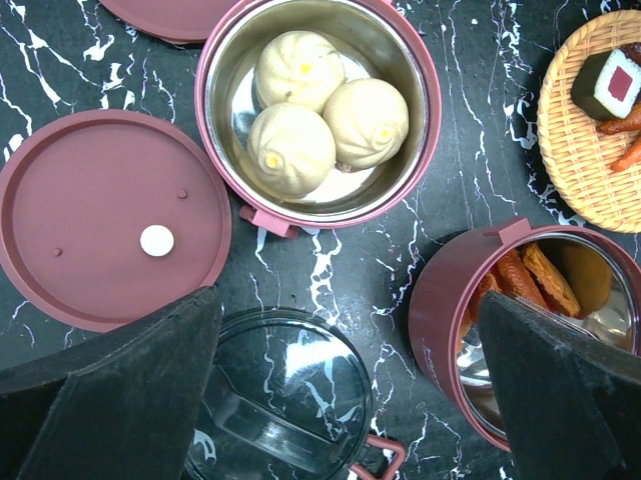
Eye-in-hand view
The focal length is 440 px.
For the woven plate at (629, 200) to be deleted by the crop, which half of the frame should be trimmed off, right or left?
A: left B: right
B

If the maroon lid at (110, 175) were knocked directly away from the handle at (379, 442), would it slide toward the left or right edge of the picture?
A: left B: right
A

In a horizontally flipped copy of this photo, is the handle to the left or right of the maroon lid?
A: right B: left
B

